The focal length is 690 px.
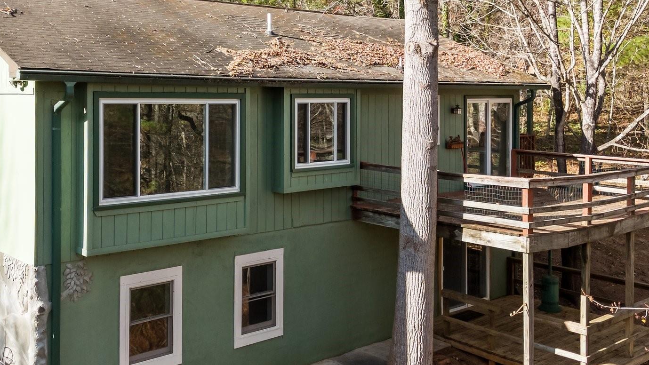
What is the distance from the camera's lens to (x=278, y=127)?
10.1 m

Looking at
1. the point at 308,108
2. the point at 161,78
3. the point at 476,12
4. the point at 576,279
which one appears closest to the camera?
the point at 161,78

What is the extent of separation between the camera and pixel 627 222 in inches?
416

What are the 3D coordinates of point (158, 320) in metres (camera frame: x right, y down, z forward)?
(-2.23, 1.85, 9.00)

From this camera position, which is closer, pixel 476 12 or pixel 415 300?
pixel 415 300

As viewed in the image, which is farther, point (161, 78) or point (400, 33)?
point (400, 33)

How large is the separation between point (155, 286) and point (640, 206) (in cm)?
734

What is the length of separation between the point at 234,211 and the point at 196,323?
1645 mm

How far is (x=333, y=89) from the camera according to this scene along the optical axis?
10.7 meters

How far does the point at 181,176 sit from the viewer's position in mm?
8830

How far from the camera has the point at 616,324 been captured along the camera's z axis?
1110 cm

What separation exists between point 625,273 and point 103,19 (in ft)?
28.7

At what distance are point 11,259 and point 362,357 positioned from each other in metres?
5.70

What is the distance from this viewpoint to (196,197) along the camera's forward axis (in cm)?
892

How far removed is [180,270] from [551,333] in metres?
6.30

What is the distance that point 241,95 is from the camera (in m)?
9.48

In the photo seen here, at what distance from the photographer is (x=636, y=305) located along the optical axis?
1034cm

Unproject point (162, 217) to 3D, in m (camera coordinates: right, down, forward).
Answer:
(-2.06, 0.45, 8.58)

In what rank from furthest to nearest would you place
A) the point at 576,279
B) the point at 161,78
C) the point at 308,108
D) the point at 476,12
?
the point at 476,12, the point at 576,279, the point at 308,108, the point at 161,78

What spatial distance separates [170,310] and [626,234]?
22.8 ft

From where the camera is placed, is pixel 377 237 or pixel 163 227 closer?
pixel 163 227

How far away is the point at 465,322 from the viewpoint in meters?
11.1

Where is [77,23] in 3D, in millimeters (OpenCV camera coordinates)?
(-3376, -2181, 9190)
